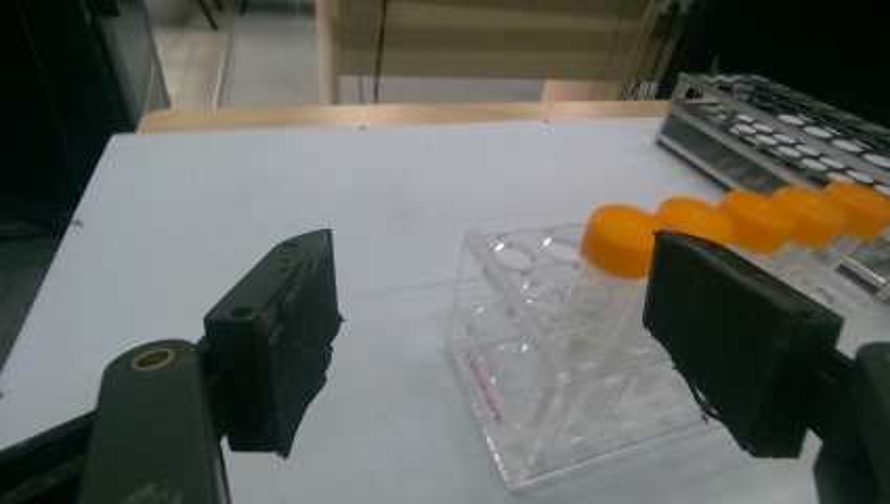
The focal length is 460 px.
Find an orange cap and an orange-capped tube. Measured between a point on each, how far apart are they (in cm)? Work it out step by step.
Orange cap: pixel (620, 236), depth ≈ 11.8 cm
Orange-capped tube: pixel (687, 215), depth ≈ 12.9 cm
Gap in the image plane ≈ 2.4 cm
Depth gap = 12.9 − 11.8 = 1.1 cm
Straight-line distance = √(gap in the image plane² + depth gap²) = √(2.4² + 1.1²) = 2.6 cm
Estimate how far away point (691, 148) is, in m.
0.438
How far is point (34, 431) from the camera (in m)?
0.178
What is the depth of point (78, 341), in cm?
21.3
